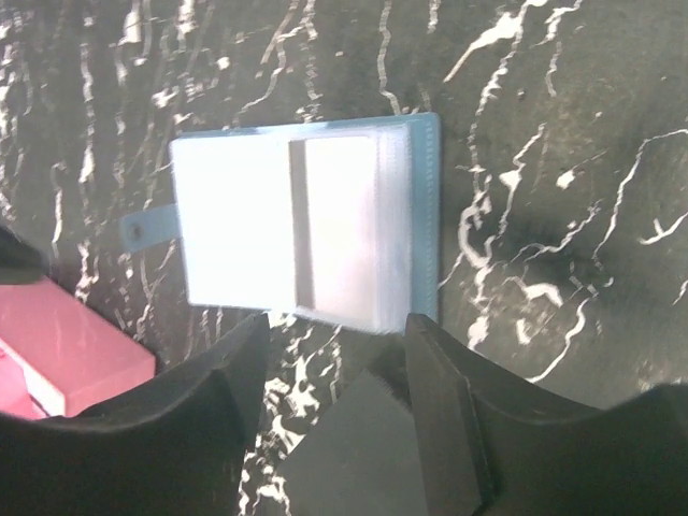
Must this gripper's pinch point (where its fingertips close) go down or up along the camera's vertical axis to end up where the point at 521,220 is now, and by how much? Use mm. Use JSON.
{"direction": "up", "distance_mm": 35}

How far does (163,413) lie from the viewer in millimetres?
71

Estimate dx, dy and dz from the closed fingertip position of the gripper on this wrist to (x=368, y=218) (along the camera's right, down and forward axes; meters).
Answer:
(0.019, -0.037, 0.065)

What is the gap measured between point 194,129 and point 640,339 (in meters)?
0.25

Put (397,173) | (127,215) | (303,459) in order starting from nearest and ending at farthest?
(397,173), (303,459), (127,215)

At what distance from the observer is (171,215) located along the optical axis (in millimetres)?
300

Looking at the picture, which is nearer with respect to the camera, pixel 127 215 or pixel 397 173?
pixel 397 173

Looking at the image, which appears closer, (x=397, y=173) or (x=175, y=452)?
(x=175, y=452)

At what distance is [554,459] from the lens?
1.94 inches

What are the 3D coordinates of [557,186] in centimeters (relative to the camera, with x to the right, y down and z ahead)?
(8.6, -2.9, 18.7)

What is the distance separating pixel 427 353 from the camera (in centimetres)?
10.8

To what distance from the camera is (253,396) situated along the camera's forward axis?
0.12 meters

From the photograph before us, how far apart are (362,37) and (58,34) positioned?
24.7cm

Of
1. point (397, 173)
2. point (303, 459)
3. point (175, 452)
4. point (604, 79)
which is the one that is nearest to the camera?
point (175, 452)

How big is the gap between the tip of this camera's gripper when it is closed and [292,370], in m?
0.14

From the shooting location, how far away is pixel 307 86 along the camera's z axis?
9.26 inches

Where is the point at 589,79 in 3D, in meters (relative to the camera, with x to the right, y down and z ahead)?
(0.092, -0.067, 0.174)

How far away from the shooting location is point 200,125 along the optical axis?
10.92 inches

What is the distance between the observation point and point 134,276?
1.120 ft

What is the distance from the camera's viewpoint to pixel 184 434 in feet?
0.23

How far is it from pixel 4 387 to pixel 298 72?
0.41m

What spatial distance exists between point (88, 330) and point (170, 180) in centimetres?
14.3

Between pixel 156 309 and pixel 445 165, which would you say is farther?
pixel 156 309

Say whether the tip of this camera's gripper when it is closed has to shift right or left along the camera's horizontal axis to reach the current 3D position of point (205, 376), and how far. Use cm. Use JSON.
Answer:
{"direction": "left", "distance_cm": 1.9}

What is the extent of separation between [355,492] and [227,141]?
0.20 m

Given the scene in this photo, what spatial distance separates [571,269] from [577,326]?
0.02 m

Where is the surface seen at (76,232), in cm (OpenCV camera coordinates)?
(-21.3, -2.0, 36.9)
